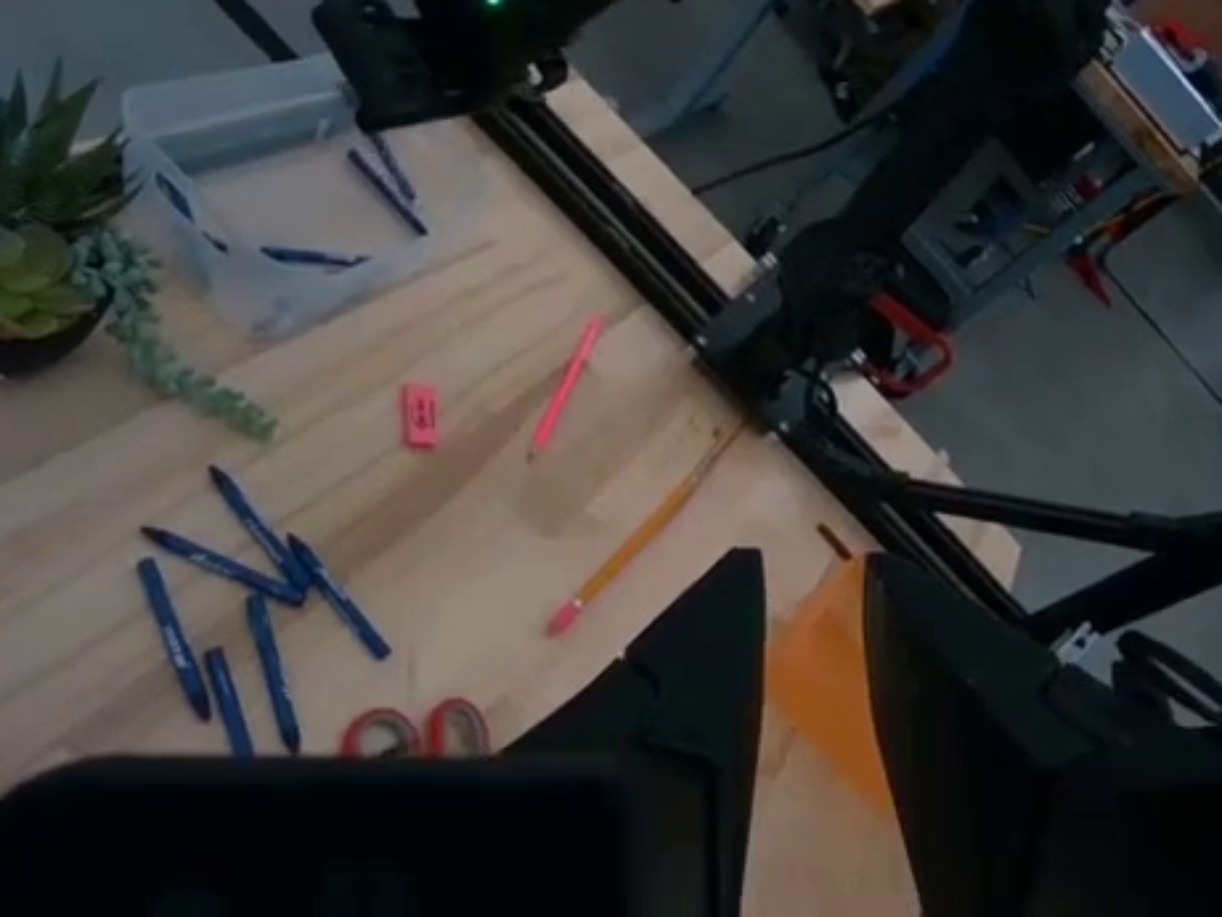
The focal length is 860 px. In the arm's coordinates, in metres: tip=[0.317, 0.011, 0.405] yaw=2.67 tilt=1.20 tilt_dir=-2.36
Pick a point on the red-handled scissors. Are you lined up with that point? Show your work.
Red-handled scissors: pixel (385, 727)
Going straight down, the gripper lands: below the picture
Error right in the picture ~ 0.058 m
Error up in the picture ~ 0.141 m
Picture right, in the arm's axes = (cos(yaw), sin(yaw)) = (cos(2.67), sin(2.67)) = (-0.891, 0.454)
Picture up, in the arm's axes = (-sin(yaw), cos(yaw)) = (-0.454, -0.891)
Move = error right * picture right + error up * picture up = 0.058 * (-0.891, 0.454) + 0.141 * (-0.454, -0.891) = (-0.116, -0.099) m
Goal = tip + move = (0.317, 0.011) + (-0.116, -0.099) = (0.201, -0.088) m
Distance to move = sqrt((-0.116)**2 + (-0.099)**2) = 0.153 m
Lined up (within 0.02 m)? 0.153 >= 0.02, so no
